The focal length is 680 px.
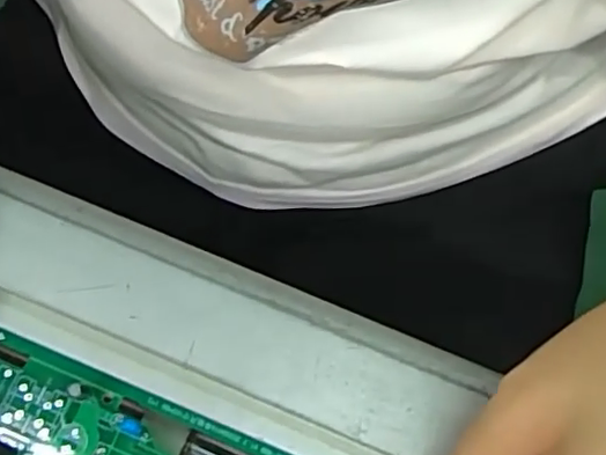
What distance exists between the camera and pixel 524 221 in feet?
1.422

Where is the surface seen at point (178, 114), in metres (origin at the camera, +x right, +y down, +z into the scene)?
(-0.059, -0.053, 0.322)

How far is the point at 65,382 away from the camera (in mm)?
215

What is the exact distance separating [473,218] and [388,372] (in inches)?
10.15

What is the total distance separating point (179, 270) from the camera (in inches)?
8.58

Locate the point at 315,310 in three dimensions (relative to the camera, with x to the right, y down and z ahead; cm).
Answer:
(0.4, 2.7, 21.6)

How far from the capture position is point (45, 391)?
0.701 feet

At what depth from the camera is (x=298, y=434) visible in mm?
208

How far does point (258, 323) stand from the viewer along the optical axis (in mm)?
214

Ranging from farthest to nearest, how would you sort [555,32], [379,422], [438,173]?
1. [438,173]
2. [555,32]
3. [379,422]

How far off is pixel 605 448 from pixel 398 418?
0.075 m

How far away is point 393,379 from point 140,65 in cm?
18.4

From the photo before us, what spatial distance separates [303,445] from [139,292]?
7.1 centimetres

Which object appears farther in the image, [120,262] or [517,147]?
[517,147]

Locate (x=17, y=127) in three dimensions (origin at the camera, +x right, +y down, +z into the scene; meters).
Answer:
(-0.212, -0.073, 0.500)

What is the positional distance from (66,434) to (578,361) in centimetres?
15.2

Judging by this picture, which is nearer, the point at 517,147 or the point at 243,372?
the point at 243,372

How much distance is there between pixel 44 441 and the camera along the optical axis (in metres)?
0.208

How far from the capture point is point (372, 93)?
0.295 meters

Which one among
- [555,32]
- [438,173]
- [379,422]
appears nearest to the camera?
[379,422]

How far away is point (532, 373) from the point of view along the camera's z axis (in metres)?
0.171

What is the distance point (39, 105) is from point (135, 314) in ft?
1.214

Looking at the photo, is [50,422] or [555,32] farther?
[555,32]
